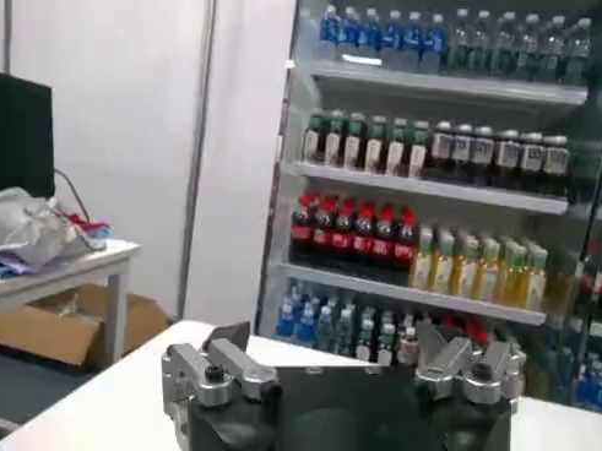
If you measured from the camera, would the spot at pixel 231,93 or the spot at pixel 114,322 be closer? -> The spot at pixel 114,322.
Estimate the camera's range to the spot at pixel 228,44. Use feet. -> 6.8 ft.
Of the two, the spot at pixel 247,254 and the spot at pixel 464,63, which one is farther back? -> The spot at pixel 247,254.
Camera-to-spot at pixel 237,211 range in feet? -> 7.0 ft.
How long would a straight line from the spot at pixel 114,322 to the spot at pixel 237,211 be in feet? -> 3.6 ft.
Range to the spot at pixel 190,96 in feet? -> 7.0 ft.
